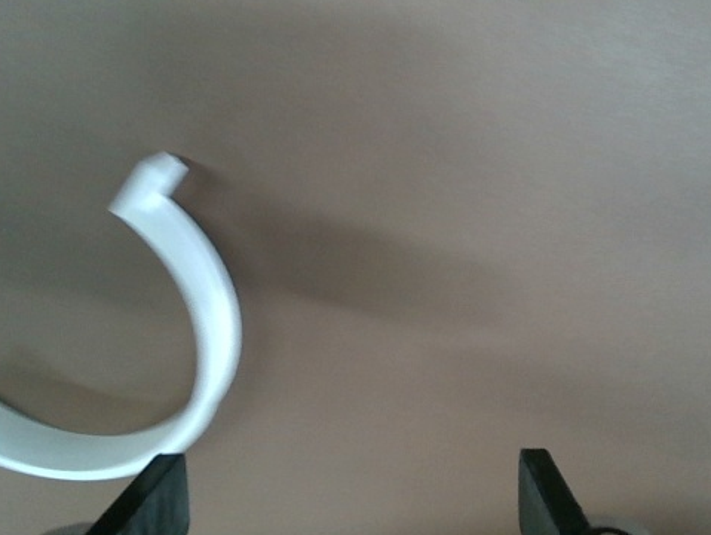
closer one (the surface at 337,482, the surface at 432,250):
The surface at 432,250
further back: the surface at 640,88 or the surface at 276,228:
The surface at 276,228
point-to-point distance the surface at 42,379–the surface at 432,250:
21 cm
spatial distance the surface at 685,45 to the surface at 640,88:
2 cm
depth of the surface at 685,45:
21 cm
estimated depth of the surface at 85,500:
33 cm
